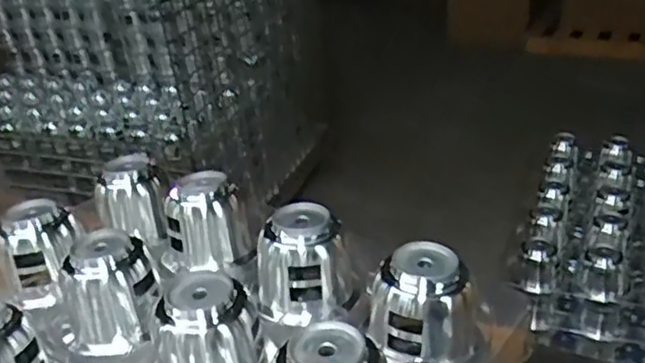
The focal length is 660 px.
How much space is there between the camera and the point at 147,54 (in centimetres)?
259.8

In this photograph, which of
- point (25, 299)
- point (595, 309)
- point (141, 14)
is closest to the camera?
point (25, 299)

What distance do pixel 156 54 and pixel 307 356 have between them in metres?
2.376

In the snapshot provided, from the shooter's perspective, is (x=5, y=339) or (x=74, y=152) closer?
(x=5, y=339)

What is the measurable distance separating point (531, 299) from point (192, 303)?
3.026ft

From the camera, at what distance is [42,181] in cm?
201.4

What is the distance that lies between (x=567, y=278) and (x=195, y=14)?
4.808 ft

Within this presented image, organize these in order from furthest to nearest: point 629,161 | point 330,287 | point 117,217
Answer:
1. point 629,161
2. point 117,217
3. point 330,287

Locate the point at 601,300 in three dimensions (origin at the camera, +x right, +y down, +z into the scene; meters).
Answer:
(0.491, 0.210, 1.170)

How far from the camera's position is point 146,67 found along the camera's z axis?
2.660 metres

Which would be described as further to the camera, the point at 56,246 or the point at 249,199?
the point at 249,199

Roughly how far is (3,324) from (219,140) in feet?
6.149

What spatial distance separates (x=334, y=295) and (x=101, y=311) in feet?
0.587

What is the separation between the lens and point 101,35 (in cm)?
263.9

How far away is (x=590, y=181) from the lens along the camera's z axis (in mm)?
1521

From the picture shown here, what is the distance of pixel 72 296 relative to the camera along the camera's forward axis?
499 mm

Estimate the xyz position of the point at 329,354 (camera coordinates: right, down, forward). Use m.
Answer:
(0.004, 0.100, 0.385)

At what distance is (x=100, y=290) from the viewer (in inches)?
19.81

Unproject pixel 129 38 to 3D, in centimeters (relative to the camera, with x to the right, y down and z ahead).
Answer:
(-75.5, -55.7, 259.0)

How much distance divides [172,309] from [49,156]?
5.487 feet

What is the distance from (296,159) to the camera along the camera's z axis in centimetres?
270.4

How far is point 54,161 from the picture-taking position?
1975mm
